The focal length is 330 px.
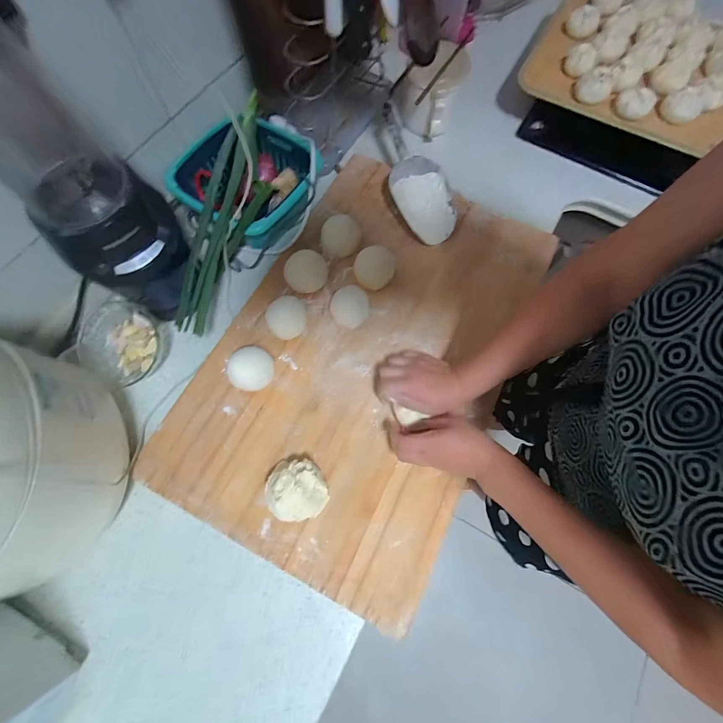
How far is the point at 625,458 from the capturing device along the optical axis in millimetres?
240

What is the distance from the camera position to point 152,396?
19.35 inches

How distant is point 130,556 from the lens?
0.427 meters

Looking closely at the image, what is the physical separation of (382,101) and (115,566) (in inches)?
35.53

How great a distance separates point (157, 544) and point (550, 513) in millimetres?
465

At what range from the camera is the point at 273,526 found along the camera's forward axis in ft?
1.405

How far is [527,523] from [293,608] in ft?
1.000

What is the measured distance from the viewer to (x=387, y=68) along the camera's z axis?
0.715 metres

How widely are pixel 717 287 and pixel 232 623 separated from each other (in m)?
0.564

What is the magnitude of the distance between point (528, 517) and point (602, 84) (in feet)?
2.487

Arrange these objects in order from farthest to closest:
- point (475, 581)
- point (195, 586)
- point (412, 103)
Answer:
1. point (475, 581)
2. point (412, 103)
3. point (195, 586)

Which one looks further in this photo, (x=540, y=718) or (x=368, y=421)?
(x=540, y=718)

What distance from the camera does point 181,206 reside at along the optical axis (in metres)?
0.576

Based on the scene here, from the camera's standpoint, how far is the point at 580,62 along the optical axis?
0.644 meters

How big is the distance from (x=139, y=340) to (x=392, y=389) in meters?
0.372

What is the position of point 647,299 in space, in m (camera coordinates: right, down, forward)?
(0.196, -0.043, 0.230)

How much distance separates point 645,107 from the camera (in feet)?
1.984

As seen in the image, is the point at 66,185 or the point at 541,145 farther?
the point at 541,145

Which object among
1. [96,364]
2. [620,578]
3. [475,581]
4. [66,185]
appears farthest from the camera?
[475,581]

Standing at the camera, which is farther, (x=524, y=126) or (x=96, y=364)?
(x=524, y=126)

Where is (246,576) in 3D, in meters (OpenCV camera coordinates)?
(-0.148, 0.276, 0.430)

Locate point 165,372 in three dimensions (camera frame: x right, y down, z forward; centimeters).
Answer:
(-29.9, 1.6, 51.1)
